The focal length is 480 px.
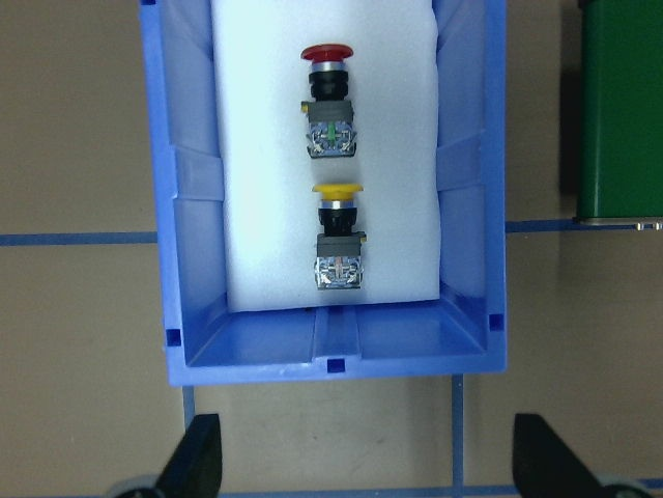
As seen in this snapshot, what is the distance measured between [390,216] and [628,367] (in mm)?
260

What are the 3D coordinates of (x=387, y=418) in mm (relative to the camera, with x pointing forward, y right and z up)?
(432, 48, -151)

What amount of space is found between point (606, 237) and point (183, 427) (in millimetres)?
409

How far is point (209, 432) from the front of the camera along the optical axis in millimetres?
133

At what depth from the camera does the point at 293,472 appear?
437 millimetres

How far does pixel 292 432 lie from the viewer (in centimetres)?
43.3

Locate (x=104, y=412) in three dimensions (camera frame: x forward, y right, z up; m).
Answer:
(0.430, -0.206, -0.145)

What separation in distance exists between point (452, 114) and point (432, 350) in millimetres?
161

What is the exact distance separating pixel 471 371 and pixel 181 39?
27.0 centimetres

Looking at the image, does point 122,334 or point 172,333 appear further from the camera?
point 122,334

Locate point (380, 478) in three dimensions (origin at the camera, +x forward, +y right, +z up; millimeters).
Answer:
(438, 42, -207)

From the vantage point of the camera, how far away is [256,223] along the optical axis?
38.1 centimetres

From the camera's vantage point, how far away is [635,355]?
1.401ft

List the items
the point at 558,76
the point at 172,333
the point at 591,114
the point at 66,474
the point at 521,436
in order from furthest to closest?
the point at 66,474 → the point at 558,76 → the point at 591,114 → the point at 172,333 → the point at 521,436

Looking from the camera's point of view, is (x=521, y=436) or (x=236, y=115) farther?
(x=236, y=115)

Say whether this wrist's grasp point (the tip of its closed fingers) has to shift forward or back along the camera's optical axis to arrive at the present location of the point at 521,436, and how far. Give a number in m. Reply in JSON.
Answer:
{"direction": "back", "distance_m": 0.021}

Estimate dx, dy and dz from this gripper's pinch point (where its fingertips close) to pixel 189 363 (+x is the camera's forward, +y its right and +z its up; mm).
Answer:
(125, -98, -9)

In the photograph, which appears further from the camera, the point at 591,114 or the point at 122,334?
the point at 122,334

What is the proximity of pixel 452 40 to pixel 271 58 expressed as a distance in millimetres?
134

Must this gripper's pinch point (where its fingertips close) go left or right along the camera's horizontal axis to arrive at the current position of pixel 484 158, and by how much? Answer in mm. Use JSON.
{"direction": "right", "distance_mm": 72}

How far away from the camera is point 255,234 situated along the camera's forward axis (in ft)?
1.25

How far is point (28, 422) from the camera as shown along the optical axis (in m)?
0.43

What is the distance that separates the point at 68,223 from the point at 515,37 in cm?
40.6

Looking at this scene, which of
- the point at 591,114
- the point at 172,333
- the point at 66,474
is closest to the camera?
the point at 172,333

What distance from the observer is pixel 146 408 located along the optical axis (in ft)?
1.41

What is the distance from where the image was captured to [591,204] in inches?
13.58

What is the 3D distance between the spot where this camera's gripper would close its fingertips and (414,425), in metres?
0.30
